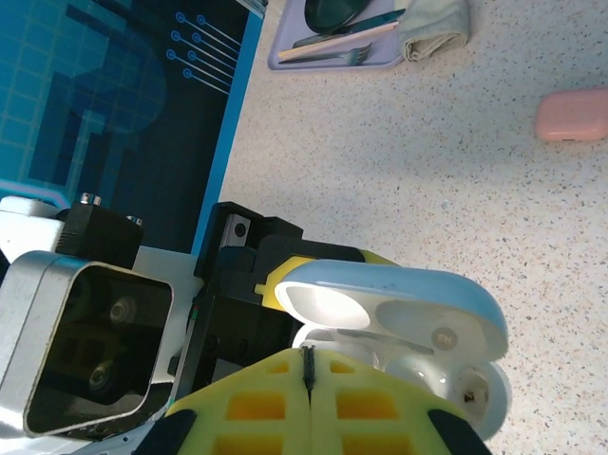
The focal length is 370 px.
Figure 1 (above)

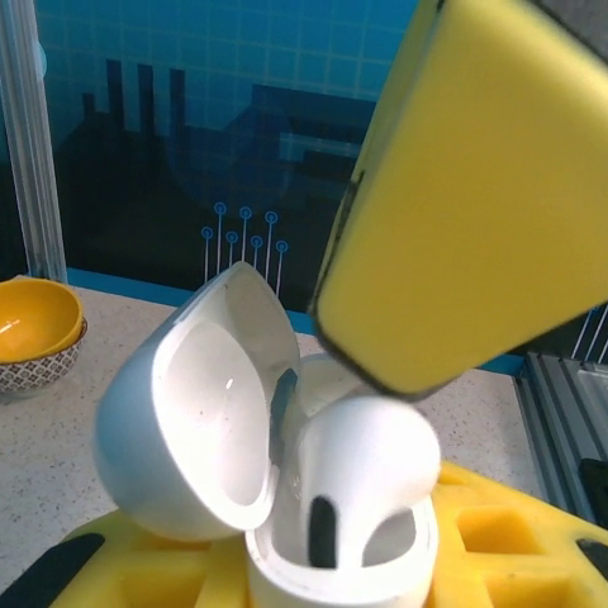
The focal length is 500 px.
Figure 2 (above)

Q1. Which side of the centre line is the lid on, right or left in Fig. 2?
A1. left

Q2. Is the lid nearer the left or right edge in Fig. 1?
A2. right

